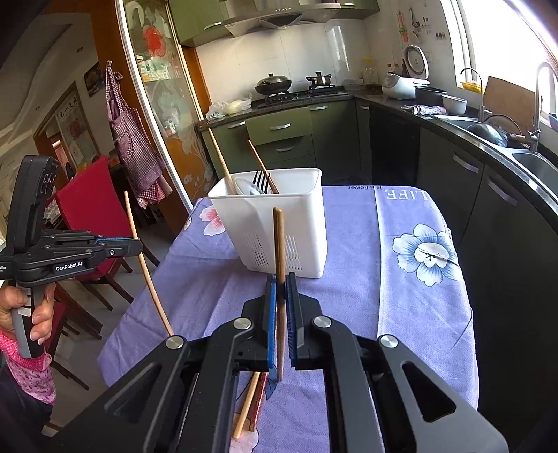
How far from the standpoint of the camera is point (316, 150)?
5.494 ft

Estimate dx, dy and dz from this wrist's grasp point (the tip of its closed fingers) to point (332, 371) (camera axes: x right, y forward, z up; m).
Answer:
(0.016, -0.076, -0.007)

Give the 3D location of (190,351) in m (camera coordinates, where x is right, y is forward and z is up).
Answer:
(-0.032, 0.066, -0.045)

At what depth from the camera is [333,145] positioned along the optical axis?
1.63m

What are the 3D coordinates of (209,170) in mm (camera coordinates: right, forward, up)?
(-585, 1741, 509)

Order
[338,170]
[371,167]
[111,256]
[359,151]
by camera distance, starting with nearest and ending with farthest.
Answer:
[111,256]
[371,167]
[359,151]
[338,170]

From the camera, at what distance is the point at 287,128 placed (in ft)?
4.81

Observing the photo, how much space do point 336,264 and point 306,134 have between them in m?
1.39

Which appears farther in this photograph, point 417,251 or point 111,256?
point 417,251

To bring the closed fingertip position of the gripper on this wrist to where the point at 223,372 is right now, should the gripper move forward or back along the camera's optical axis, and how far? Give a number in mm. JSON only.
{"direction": "back", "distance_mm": 76}

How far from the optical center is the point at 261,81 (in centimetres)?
148.9

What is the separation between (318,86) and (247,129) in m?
0.78

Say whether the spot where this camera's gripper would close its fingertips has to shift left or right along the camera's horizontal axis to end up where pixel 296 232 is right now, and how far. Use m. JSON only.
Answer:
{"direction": "right", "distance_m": 0.023}

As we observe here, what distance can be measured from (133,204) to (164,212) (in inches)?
40.67

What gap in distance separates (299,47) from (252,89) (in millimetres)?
643

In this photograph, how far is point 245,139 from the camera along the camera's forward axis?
1.61 meters

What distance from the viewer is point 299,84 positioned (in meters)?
1.76

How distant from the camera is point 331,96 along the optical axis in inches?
54.24

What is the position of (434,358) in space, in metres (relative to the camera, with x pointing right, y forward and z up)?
(0.195, 0.177, -0.159)

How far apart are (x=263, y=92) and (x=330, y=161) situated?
2.751 ft

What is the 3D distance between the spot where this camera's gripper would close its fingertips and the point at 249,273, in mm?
244

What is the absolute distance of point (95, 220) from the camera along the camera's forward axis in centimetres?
88.6

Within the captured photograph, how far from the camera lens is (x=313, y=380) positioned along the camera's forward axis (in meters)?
0.21

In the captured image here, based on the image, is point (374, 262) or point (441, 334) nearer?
point (441, 334)

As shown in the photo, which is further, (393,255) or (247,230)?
(393,255)

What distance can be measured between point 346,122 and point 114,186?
7.534 feet

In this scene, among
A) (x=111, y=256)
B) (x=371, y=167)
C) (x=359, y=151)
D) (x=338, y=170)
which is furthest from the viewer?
(x=338, y=170)
